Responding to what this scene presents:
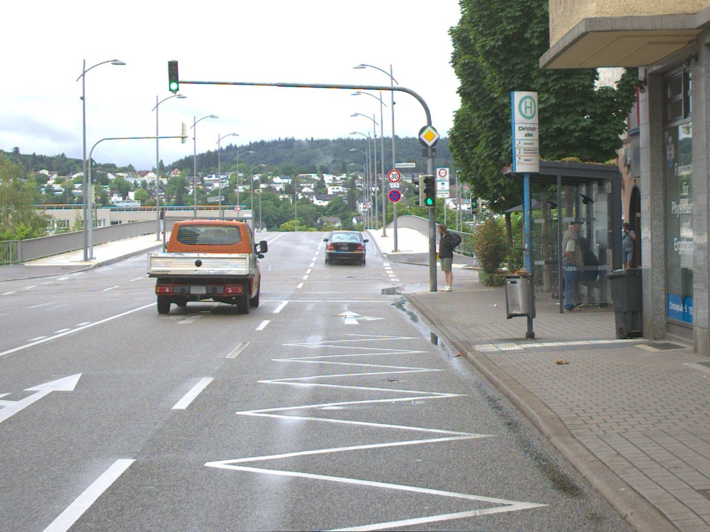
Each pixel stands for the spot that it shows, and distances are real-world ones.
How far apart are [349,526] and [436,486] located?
4.49ft

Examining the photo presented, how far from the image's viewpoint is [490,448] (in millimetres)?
11314

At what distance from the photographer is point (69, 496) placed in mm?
9045

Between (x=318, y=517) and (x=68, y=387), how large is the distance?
7445 mm

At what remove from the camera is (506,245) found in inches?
1700

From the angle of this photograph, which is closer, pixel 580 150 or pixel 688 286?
pixel 688 286

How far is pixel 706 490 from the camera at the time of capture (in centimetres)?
895

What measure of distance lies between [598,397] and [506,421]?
1.23 meters

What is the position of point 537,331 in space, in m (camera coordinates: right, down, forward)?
(2.84, 1.02, 23.68)

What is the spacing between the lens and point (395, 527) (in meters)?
8.22

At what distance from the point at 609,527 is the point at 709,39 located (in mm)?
9853

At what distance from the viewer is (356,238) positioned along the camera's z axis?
6253 cm

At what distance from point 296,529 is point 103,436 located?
4.06m

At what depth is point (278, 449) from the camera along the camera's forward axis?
11.1 metres

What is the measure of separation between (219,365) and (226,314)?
12.1 m

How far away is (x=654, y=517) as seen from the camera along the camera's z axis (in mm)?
8334

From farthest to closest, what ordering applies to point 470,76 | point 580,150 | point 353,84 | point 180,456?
point 470,76 > point 353,84 > point 580,150 > point 180,456

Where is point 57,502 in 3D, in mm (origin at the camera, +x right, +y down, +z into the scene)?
(-1742, 1379, 8922)

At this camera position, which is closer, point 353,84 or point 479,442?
point 479,442

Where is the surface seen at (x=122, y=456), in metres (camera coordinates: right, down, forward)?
(-1.64, 1.34, 10.72)

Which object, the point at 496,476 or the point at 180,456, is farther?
the point at 180,456

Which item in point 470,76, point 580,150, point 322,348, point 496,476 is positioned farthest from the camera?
point 470,76

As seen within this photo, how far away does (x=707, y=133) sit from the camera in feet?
55.8
